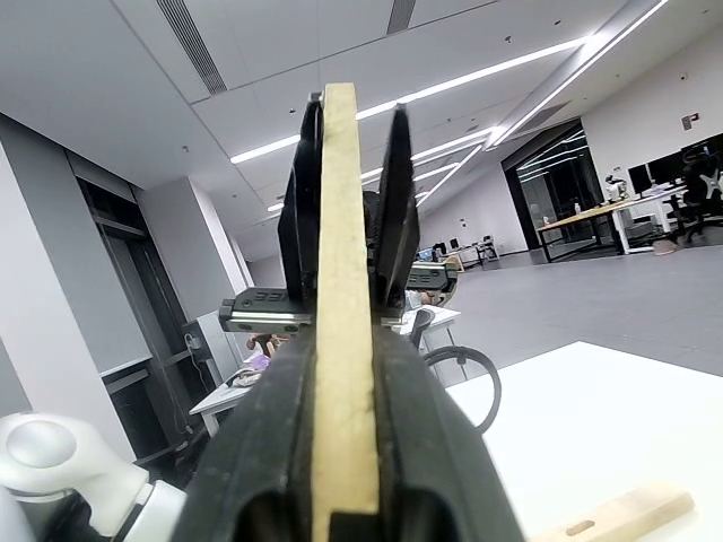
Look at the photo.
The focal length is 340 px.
Q: need distance the surface at x=90, y=480 to the surface at x=626, y=504
Use inches.
A: 19.7 inches or so.
Q: Tell me if the surface at x=585, y=521 is beyond 30 inches from the camera. Yes or no?
A: no
Q: Quick one: the surface at x=90, y=480 or the surface at x=272, y=408, which is farther out from the camera?
A: The surface at x=90, y=480 is deeper.
Q: From where the camera sits, does the surface at x=646, y=455 lie nearer than the surface at x=626, y=504? Yes or no?
A: no
